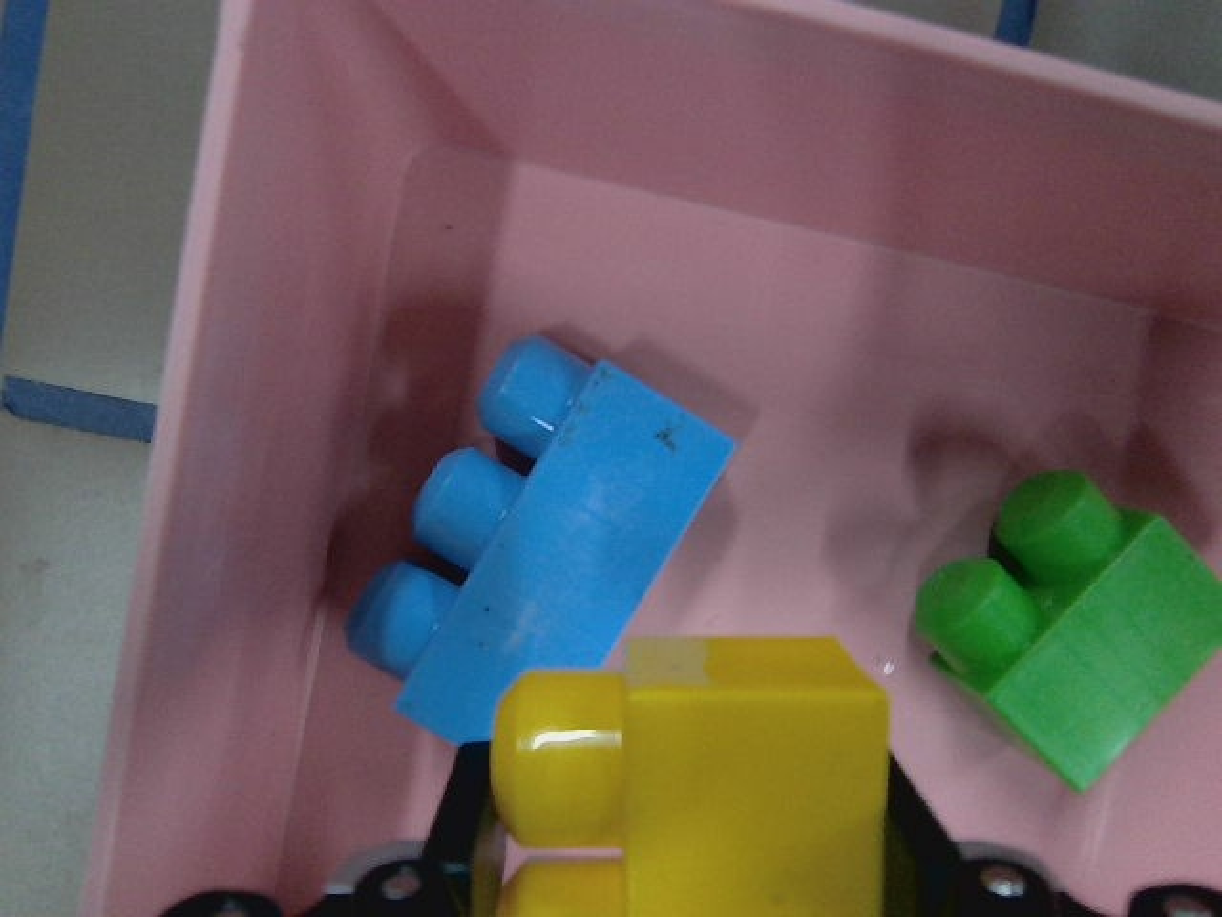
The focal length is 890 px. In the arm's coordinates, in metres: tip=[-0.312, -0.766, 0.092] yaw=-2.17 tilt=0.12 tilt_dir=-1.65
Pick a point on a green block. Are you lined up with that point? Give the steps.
Green block: pixel (1079, 640)
Spot straight below the gripper: (684, 779)
Offset right in the image ≈ 0.107 m
Offset up in the image ≈ 0.008 m
Image right, in the arm's axes = (cos(yaw), sin(yaw)) = (cos(-2.17), sin(-2.17)) = (-0.564, -0.826)
Image up, in the arm's axes = (-sin(yaw), cos(yaw)) = (0.826, -0.564)
Move = offset right · image right + offset up · image up = 0.107 · (-0.564, -0.826) + 0.008 · (0.826, -0.564) = (-0.054, -0.093) m
Target = tip + move = (-0.312, -0.766) + (-0.054, -0.093) = (-0.366, -0.859) m
Length of the move = √((-0.054)² + (-0.093)²) = 0.108 m
Lined up (within 0.02 m)? 0.108 ≥ 0.02, so no
